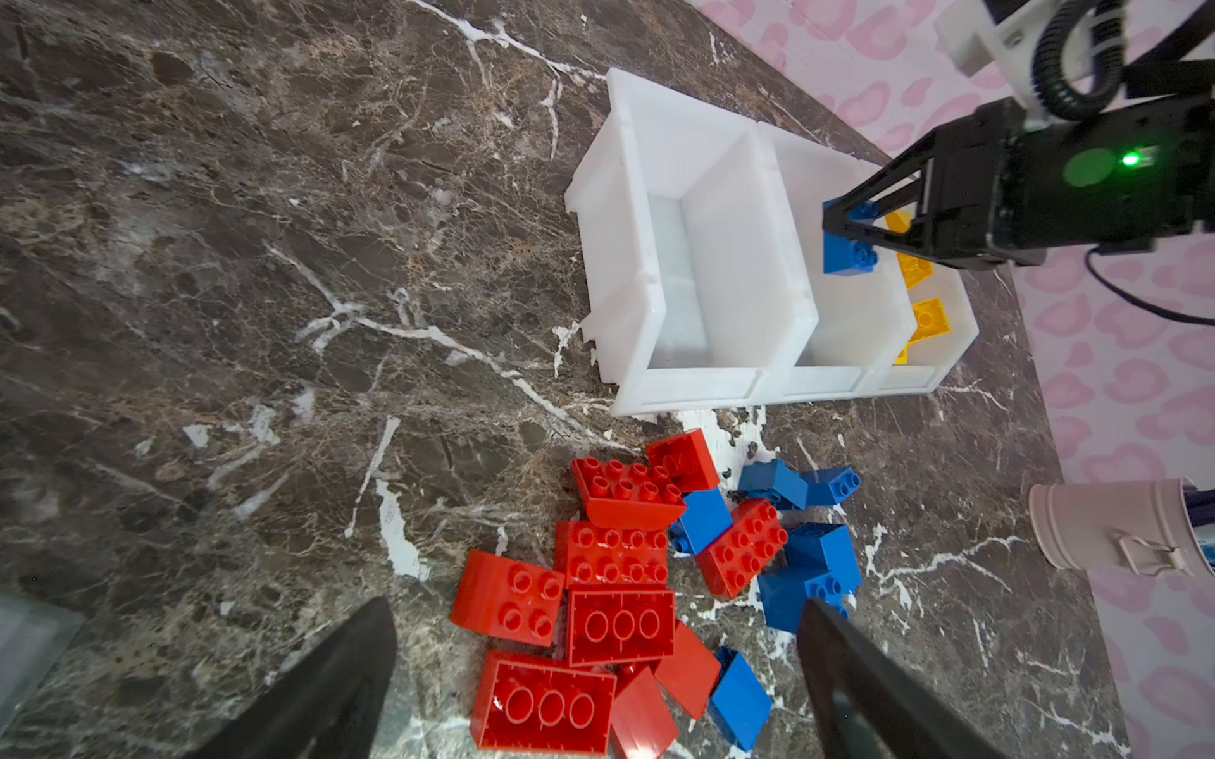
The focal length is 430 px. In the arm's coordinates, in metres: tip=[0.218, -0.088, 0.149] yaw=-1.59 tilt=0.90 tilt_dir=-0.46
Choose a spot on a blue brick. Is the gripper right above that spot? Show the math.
Blue brick: at (769, 481)
Spot straight below the gripper: (463, 571)
Offset right in the image ≈ 0.194 m
Offset up in the image ≈ 0.048 m
Image right, in the arm's axes = (cos(yaw), sin(yaw)) = (cos(-1.59), sin(-1.59)) = (-0.019, -1.000)
Image up, in the arm's axes = (-sin(yaw), cos(yaw)) = (1.000, -0.019)
Move = offset right · image right + offset up · image up = 0.194 · (-0.019, -1.000) + 0.048 · (1.000, -0.019) = (0.044, -0.195) m
New position = tip + move = (0.218, -0.088) + (0.044, -0.195) = (0.262, -0.283) m
Length of the move = √(0.044² + (-0.195)²) = 0.200 m
Lined up (within 0.02 m)? 0.200 ≥ 0.02, so no
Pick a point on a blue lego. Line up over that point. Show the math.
Blue lego: at (740, 704)
Spot straight below the gripper: (463, 571)
Offset right in the image ≈ 0.165 m
Offset up in the image ≈ -0.074 m
Image right, in the arm's axes = (cos(yaw), sin(yaw)) = (cos(-1.59), sin(-1.59)) = (-0.019, -1.000)
Image up, in the arm's axes = (-sin(yaw), cos(yaw)) = (1.000, -0.019)
Move = offset right · image right + offset up · image up = 0.165 · (-0.019, -1.000) + (-0.074) · (1.000, -0.019) = (-0.077, -0.164) m
New position = tip + move = (0.218, -0.088) + (-0.077, -0.164) = (0.141, -0.252) m
Length of the move = √((-0.077)² + (-0.164)²) = 0.181 m
Lined up before moving (within 0.02 m)? 0.181 ≥ 0.02, so no
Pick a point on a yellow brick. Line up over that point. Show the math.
Yellow brick: at (930, 312)
Spot straight below the gripper: (463, 571)
Offset right in the image ≈ 0.384 m
Offset up in the image ≈ 0.193 m
Image right, in the arm's axes = (cos(yaw), sin(yaw)) = (cos(-1.59), sin(-1.59)) = (-0.019, -1.000)
Image up, in the arm's axes = (-sin(yaw), cos(yaw)) = (1.000, -0.019)
Move = offset right · image right + offset up · image up = 0.384 · (-0.019, -1.000) + 0.193 · (1.000, -0.019) = (0.186, -0.388) m
New position = tip + move = (0.218, -0.088) + (0.186, -0.388) = (0.404, -0.476) m
Length of the move = √(0.186² + (-0.388)²) = 0.430 m
Lined up before moving (within 0.02 m)? 0.430 ≥ 0.02, so no
